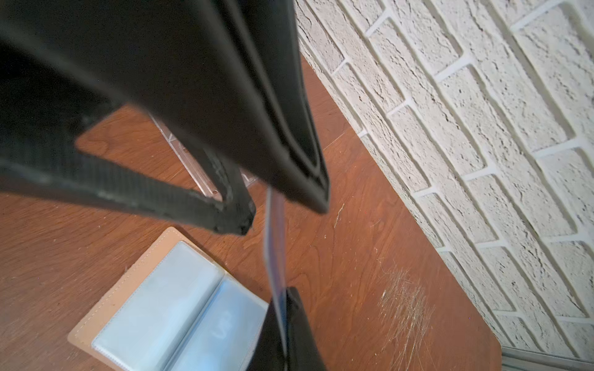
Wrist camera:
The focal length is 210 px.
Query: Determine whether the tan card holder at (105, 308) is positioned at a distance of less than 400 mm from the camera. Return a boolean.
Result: True
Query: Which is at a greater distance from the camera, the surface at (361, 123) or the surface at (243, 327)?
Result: The surface at (361, 123).
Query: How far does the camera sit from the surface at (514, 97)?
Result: 288 mm.
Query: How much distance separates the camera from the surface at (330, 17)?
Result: 374 mm.
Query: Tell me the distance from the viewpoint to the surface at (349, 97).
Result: 425 mm.
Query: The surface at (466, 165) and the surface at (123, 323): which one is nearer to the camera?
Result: The surface at (123, 323).
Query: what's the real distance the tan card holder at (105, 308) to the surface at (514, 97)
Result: 524 mm.
